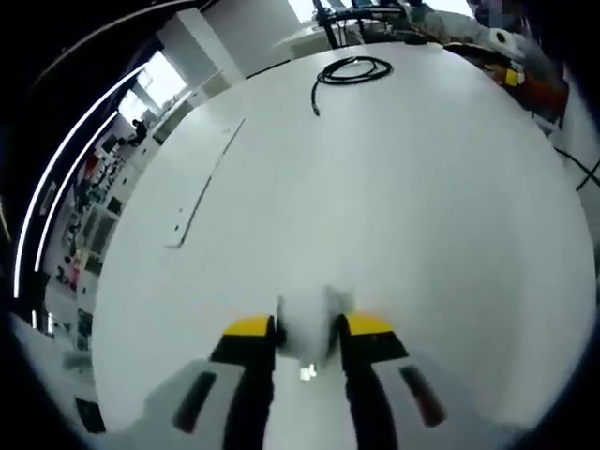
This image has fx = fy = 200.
### Is a desk in the frame?
Yes.

### How far back from the lens is pixel <214, 259>? Roughly is fine.
~21 centimetres.

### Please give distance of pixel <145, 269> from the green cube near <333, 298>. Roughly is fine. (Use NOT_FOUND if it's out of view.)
NOT_FOUND

